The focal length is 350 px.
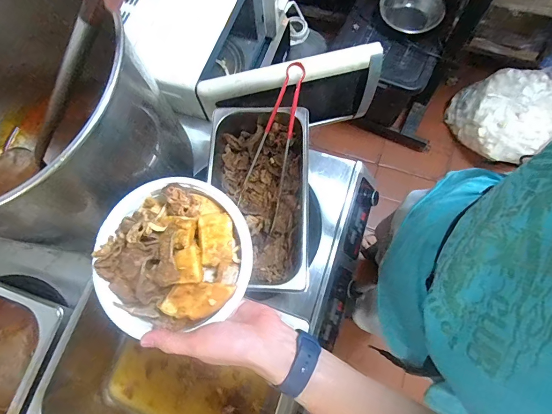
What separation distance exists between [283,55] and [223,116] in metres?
0.53

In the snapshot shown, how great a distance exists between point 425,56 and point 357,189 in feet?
2.87

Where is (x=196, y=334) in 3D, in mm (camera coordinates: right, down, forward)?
(-77, 120, 341)

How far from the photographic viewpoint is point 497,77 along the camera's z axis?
1455mm

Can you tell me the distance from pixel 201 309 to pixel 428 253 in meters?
0.31

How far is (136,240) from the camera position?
0.36m

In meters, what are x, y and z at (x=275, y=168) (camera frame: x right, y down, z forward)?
(-0.002, -0.072, 0.645)

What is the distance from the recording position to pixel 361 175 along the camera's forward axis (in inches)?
27.52

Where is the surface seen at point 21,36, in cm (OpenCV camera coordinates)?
(-40.4, -26.9, 53.7)

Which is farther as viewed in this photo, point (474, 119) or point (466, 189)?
point (474, 119)

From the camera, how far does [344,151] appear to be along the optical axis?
5.273 ft

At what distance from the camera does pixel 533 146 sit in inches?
55.03

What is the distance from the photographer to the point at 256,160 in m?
0.66

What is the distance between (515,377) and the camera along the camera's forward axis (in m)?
0.28

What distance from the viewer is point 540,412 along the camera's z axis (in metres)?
0.25

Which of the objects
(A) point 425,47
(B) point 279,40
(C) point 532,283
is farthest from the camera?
(A) point 425,47

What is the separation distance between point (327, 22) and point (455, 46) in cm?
58.9

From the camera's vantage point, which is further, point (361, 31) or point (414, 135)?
point (414, 135)

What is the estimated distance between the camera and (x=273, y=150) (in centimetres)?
66.7

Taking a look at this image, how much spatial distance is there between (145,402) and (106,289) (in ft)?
1.08

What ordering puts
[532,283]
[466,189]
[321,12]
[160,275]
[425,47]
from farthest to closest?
[321,12]
[425,47]
[466,189]
[160,275]
[532,283]

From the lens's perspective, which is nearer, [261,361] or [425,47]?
[261,361]

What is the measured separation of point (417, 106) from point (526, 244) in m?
1.43
